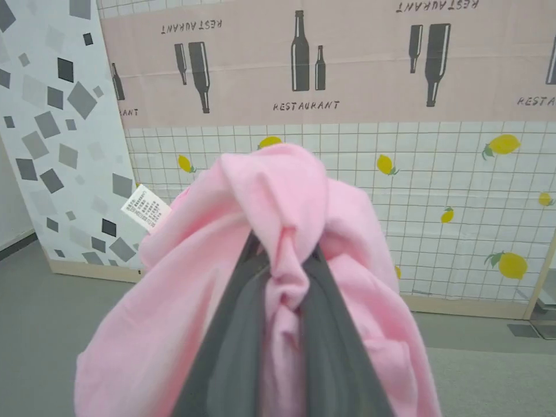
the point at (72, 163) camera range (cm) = 88.8
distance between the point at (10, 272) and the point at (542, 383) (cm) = 169.4
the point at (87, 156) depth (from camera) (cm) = 86.7
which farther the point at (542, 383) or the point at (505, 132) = point at (505, 132)
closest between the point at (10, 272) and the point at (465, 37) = point at (465, 37)
